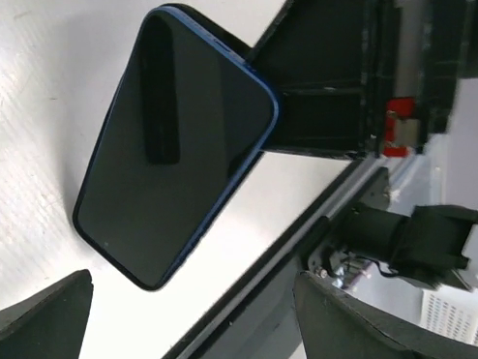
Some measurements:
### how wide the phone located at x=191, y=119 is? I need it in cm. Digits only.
7.3

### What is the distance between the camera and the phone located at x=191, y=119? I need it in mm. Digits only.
164

